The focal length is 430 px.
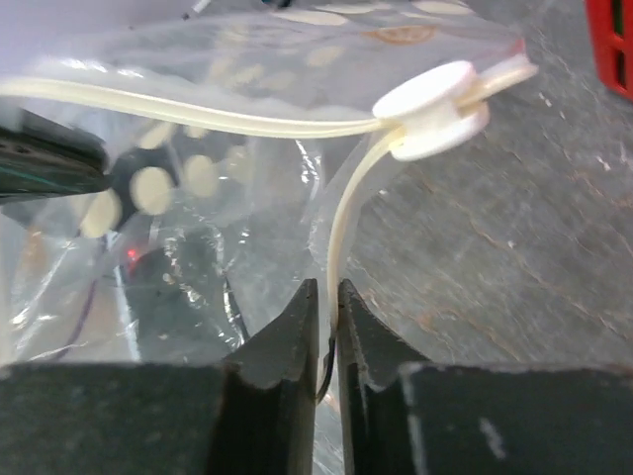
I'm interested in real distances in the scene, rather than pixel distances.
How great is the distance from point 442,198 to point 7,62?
61.0 centimetres

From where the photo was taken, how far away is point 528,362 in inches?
10.04

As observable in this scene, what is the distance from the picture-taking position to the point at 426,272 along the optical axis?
0.990 ft

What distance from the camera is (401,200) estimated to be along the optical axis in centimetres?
32.7

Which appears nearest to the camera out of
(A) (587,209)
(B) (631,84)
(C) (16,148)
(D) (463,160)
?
(C) (16,148)

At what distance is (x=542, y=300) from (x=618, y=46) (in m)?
0.147

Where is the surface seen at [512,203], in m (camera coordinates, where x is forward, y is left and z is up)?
(0.284, -0.133, 0.023)

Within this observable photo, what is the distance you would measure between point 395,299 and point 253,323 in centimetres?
12.5

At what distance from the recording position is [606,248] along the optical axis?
0.819 feet

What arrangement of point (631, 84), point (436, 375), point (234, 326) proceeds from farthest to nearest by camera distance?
point (234, 326), point (631, 84), point (436, 375)

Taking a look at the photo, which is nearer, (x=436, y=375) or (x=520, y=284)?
(x=436, y=375)

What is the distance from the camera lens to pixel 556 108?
0.286 metres

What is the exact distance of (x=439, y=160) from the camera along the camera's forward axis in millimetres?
320

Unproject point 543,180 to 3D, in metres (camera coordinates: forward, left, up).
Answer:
(0.278, -0.151, 0.038)

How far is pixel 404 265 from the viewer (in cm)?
31.2

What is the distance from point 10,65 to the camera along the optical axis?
0.587m

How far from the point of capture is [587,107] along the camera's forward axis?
0.906 ft

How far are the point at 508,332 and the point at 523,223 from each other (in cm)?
7.2

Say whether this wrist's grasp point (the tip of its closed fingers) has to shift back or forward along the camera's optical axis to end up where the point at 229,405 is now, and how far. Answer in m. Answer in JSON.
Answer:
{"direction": "back", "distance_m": 0.110}

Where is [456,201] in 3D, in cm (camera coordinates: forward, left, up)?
(30.5, -10.1, 2.6)

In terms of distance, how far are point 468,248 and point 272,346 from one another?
235mm

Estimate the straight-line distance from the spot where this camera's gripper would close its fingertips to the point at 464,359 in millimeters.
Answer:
167

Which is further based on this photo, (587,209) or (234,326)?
(234,326)

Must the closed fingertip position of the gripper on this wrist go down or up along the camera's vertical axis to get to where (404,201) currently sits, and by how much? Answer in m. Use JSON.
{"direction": "up", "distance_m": 0.045}

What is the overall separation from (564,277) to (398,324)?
111 mm

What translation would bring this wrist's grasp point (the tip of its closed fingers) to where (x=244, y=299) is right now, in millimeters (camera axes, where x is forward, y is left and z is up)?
(219, 65, -36)
